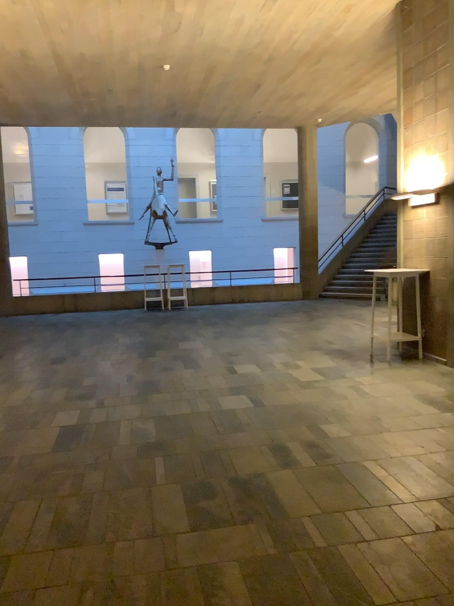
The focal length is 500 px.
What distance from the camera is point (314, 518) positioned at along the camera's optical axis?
2.81 meters

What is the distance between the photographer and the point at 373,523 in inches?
108

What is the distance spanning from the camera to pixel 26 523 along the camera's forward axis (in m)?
2.86

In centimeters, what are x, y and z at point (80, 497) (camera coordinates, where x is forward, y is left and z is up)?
(314, 91, -125)

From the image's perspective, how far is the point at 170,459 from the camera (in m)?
3.67

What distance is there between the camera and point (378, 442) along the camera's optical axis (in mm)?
3838

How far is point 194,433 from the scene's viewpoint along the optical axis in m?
4.17

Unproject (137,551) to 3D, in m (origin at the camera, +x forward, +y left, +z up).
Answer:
(2.57, 0.45, -1.30)

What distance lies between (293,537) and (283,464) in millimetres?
894

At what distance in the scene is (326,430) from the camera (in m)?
4.12

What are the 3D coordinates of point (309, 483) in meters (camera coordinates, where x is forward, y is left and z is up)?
(3.23, -0.54, -1.20)

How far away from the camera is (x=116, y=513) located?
293 centimetres

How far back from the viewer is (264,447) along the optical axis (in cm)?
384

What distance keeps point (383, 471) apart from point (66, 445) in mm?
2381
